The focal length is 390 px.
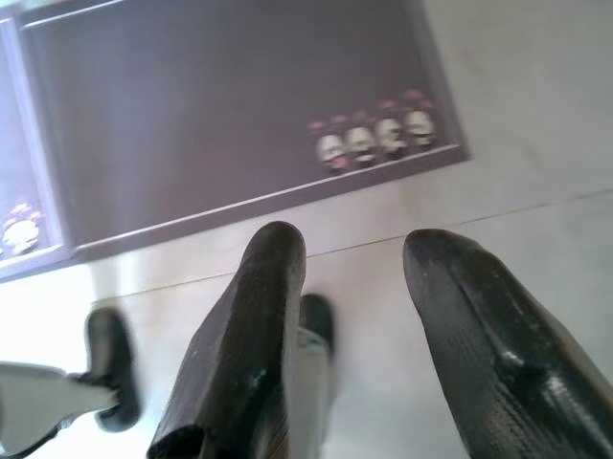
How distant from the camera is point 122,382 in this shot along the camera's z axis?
59.2 cm

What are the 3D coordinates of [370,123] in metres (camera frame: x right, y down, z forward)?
(0.106, -0.154, 0.617)

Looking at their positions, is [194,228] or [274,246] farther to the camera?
[194,228]

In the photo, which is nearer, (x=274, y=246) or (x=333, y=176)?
(x=274, y=246)

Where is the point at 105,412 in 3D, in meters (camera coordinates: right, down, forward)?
(-0.301, 0.295, 0.581)

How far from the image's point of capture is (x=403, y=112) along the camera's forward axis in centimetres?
61.4

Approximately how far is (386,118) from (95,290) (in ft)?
1.83

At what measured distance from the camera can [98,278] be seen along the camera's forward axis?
2.106ft

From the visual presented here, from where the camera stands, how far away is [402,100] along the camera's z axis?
2.018 ft

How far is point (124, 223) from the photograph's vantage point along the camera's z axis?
0.64 m

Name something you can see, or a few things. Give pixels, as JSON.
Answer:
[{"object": "mat", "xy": [220, 104]}]

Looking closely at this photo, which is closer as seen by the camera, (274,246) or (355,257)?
(274,246)

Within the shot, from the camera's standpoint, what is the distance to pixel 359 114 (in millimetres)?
620

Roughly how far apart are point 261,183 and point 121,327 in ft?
1.09

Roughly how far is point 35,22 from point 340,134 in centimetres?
56.7

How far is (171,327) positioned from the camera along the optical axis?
24.82 inches

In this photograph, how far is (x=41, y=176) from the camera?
2.145 feet

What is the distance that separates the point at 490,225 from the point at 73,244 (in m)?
0.68
